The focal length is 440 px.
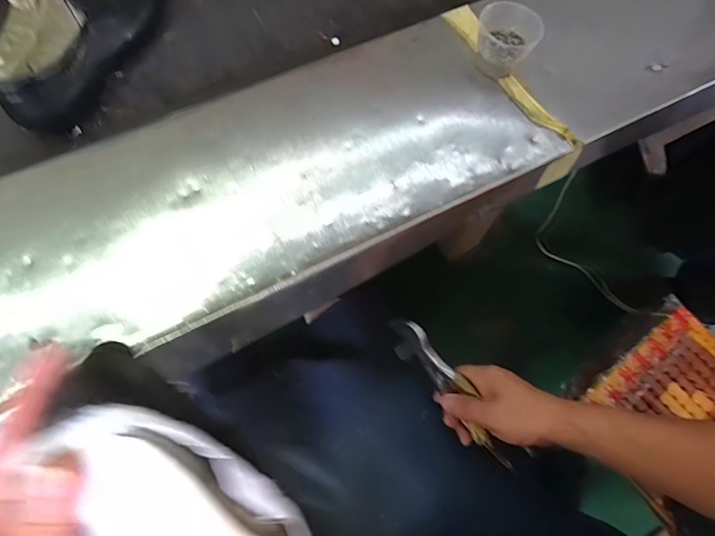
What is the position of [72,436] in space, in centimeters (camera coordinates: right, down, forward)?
(-13.9, 8.2, 20.9)

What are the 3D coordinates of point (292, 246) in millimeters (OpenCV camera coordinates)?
(-61, -20, 406)

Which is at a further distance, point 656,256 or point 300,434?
point 656,256

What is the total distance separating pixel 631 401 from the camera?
586mm

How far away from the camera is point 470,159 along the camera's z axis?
441 mm

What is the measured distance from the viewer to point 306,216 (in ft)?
1.36

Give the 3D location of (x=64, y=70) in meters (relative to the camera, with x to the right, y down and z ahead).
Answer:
(-0.306, -0.206, 0.449)

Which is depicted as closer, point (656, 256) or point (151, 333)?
point (151, 333)

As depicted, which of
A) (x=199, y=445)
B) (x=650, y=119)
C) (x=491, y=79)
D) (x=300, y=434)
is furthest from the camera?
(x=650, y=119)

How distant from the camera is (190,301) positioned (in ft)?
1.25

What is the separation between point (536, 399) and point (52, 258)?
469 mm

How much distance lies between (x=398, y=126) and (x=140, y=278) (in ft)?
0.95

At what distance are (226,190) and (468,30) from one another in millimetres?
328

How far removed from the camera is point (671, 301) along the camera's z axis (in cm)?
64.5

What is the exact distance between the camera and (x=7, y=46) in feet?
1.35

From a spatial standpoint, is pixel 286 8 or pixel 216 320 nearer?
pixel 216 320

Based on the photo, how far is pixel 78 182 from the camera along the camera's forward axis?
414 millimetres

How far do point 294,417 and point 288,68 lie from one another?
422 millimetres

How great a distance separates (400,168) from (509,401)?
10.06 inches

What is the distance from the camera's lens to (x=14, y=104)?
0.42 metres

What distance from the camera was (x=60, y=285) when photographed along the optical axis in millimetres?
374

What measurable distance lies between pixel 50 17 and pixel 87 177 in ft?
0.55

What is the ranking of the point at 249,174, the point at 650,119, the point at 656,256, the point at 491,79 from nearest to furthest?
the point at 249,174 < the point at 491,79 < the point at 650,119 < the point at 656,256
